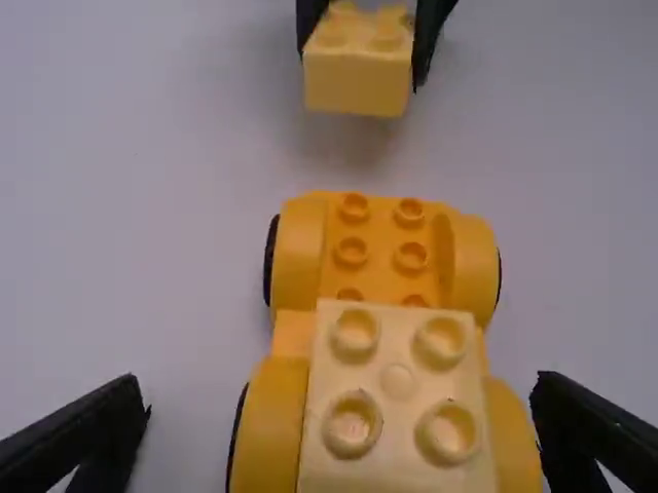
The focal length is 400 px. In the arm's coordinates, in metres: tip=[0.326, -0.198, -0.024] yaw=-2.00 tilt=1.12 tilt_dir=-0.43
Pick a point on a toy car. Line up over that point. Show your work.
Toy car: at (380, 236)
Spot straight below the gripper: (339, 395)
Error right in the picture ≈ 0.011 m
Error up in the picture ≈ 0.043 m
Picture right, in the arm's axes = (cos(yaw), sin(yaw)) = (cos(-2.00), sin(-2.00)) = (-0.416, -0.909)
Picture up, in the arm's axes = (-sin(yaw), cos(yaw)) = (0.909, -0.416)
Move = error right * picture right + error up * picture up = 0.011 * (-0.416, -0.909) + 0.043 * (0.909, -0.416) = (0.035, -0.028) m
New position = tip + move = (0.326, -0.198) + (0.035, -0.028) = (0.361, -0.226) m
Distance to move = sqrt(0.035^2 + (-0.028)^2) = 0.045 m
Lined up to begin with (within 0.02 m)? 0.045 >= 0.02, so no
